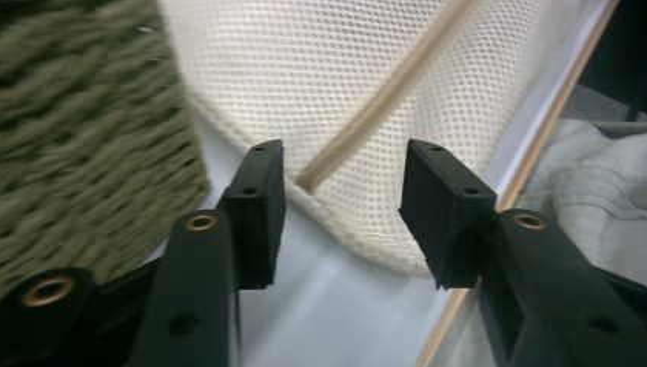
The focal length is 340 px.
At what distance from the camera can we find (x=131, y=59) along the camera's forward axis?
0.083m

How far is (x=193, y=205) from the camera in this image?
0.152 metres

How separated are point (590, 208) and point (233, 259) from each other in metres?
0.226

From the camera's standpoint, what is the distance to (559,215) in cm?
21.0

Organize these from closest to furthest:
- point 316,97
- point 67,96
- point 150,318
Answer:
point 150,318, point 67,96, point 316,97

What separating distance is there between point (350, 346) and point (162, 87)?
12.1 centimetres

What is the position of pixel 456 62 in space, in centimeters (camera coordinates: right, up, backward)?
(8.5, 7.7, -21.2)

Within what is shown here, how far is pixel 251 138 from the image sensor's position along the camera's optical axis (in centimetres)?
17.8

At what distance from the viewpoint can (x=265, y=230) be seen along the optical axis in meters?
0.082

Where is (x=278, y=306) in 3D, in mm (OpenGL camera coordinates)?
(-20, -53, -144)

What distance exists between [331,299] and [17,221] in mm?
112

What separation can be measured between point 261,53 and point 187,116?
98 mm

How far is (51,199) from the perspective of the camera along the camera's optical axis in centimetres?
8.8

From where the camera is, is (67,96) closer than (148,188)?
Yes

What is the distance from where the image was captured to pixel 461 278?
0.278ft

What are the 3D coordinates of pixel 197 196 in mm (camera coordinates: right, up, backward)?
(-57, -6, -151)

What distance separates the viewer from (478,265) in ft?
0.266

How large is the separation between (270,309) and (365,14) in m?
0.181

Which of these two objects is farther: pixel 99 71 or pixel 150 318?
pixel 99 71

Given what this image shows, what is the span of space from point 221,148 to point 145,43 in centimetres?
9.7

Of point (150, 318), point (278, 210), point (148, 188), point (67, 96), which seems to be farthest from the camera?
point (148, 188)

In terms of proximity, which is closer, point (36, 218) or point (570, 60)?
point (36, 218)

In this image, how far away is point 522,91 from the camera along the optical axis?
0.228m
